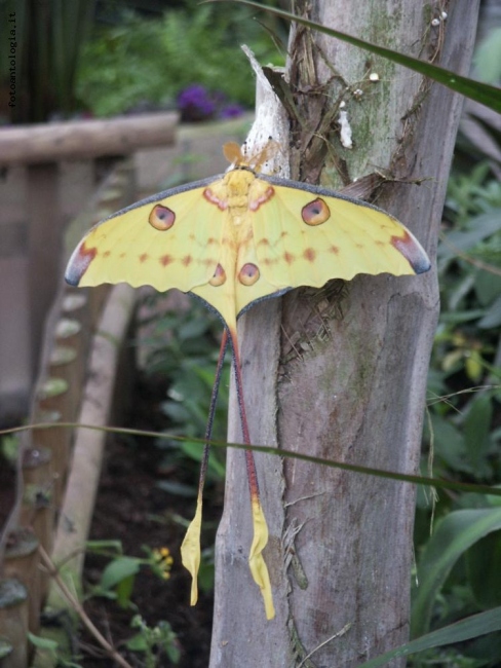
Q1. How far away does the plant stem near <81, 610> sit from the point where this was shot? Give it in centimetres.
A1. around 95.5 cm

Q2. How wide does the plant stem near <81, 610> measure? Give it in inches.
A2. around 0.2 in

